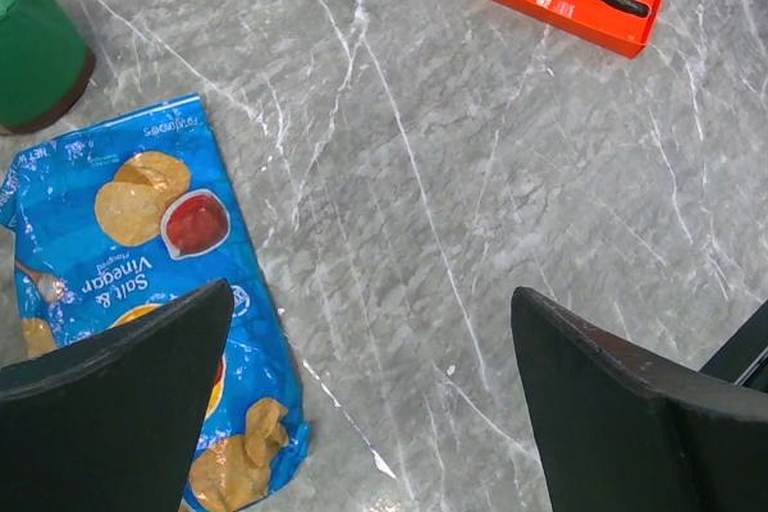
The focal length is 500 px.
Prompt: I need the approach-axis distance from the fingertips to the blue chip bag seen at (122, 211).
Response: About 17.7 centimeters

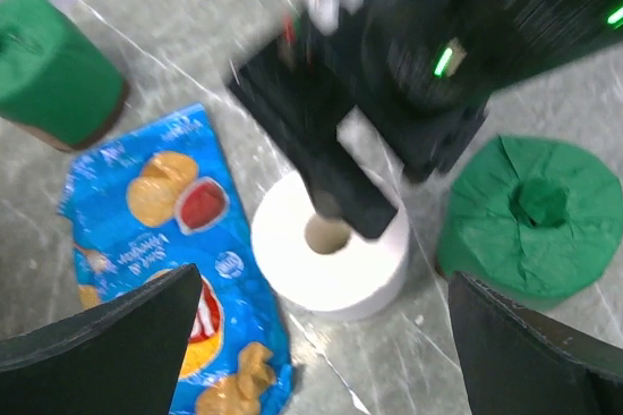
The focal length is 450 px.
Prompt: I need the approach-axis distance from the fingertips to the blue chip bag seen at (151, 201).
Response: About 21.2 centimeters

